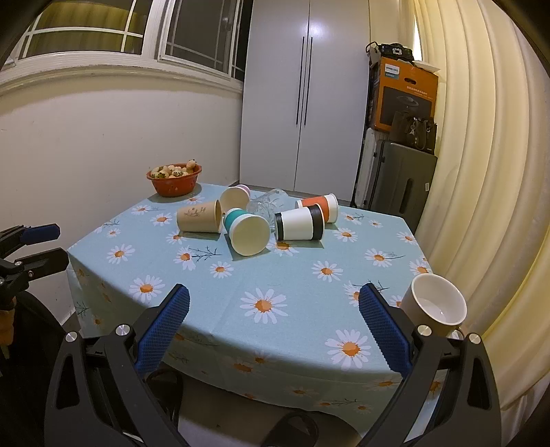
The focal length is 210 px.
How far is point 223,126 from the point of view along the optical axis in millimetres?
1441

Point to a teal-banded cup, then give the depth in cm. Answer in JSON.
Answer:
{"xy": [246, 231], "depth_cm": 36.1}

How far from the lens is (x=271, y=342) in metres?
0.23

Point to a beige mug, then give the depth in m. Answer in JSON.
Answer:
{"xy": [434, 304], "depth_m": 0.227}

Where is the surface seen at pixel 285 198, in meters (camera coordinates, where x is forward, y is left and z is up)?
(0.480, -0.031, 0.069)

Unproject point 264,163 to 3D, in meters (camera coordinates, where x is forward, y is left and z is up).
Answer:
(1.760, 0.065, 0.557)

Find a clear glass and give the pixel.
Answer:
[266, 203]

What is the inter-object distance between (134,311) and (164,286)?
77 millimetres

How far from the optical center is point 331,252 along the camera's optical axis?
40.7 centimetres

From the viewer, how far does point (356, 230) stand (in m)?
0.50

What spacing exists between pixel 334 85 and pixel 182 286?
173.4cm

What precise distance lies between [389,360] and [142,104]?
106.3cm

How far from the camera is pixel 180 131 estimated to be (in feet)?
3.29

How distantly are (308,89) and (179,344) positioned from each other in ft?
5.69

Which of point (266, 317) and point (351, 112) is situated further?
point (351, 112)

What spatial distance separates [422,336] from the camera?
0.06 metres

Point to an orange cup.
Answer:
(327, 207)

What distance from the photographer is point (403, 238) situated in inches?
18.62

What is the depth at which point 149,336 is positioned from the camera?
6.5 centimetres

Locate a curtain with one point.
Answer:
(481,172)

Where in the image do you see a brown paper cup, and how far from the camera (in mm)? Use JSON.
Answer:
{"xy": [199, 217], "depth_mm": 404}

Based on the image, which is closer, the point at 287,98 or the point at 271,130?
the point at 287,98

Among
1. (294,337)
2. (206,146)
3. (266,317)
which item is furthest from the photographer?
(206,146)
